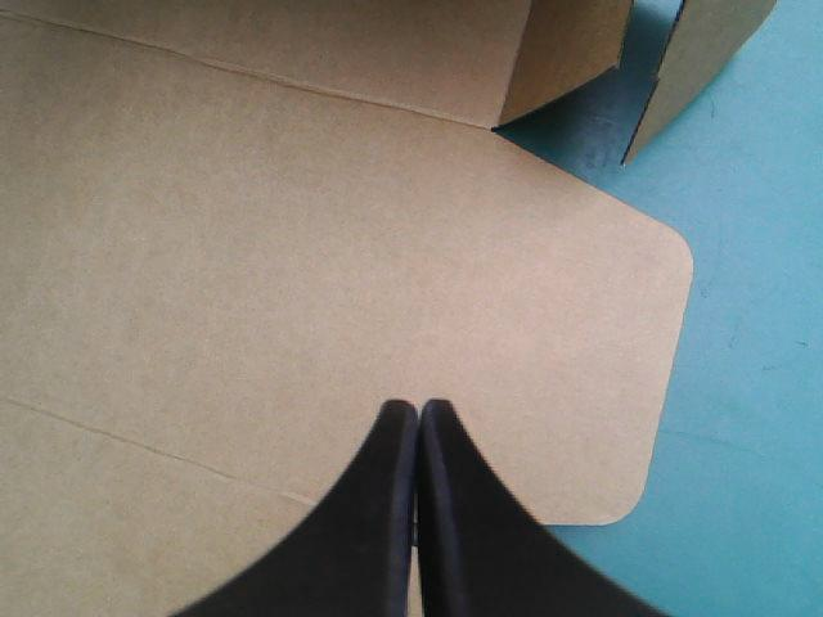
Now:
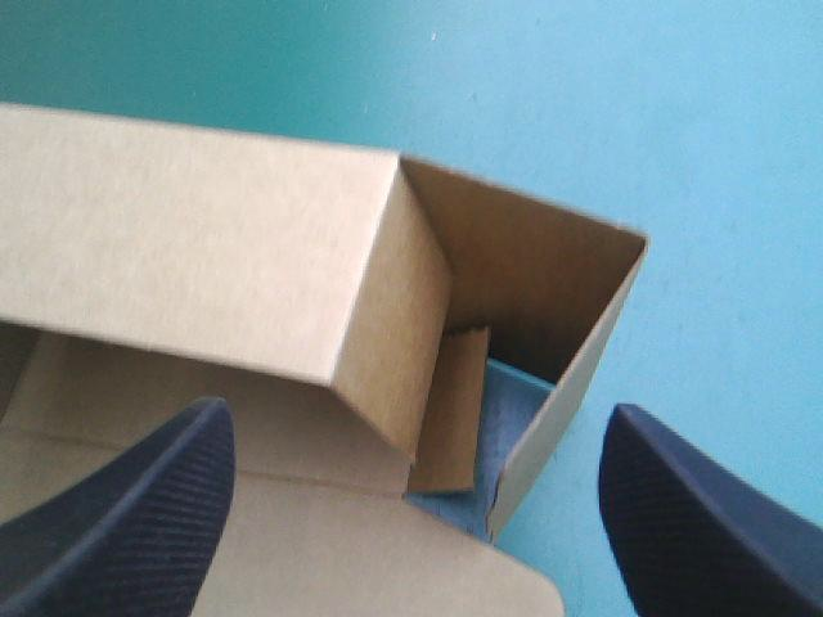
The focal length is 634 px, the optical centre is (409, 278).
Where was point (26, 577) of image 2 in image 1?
on the gripper
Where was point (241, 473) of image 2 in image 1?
[287, 88]
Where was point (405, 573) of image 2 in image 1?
[489, 215]
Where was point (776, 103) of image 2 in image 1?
out of view
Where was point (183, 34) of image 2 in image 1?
out of view
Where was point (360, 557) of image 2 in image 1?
[433, 192]
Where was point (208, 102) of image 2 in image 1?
out of view
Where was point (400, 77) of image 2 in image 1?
out of view
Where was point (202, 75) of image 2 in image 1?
out of view
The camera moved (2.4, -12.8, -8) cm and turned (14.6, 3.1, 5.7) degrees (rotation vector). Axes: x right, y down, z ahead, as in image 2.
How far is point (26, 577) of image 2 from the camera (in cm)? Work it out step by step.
Same point in image 1: it moves with the camera, so can't triangulate
Depth ≈ 6.4 cm
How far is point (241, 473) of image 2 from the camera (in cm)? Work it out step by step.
Same point in image 1: (287, 88)
Lens distortion: small
Corrected for the turn = (287, 88) rotated by (-14.6, -3.1, -5.7) degrees = (247, 268)
Shift in y = 268 - 473 = -205 px
Pixels from centre = 268 - 278 = -10 px
Depth = (focal length × move down - pixels from centre × move ahead) / shift = (634 × (-12.8) - (-10) × (-8)) / (-205) = (-8115.2 - 80) / (-205) = -8195.2 / (-205) = 40.0 cm
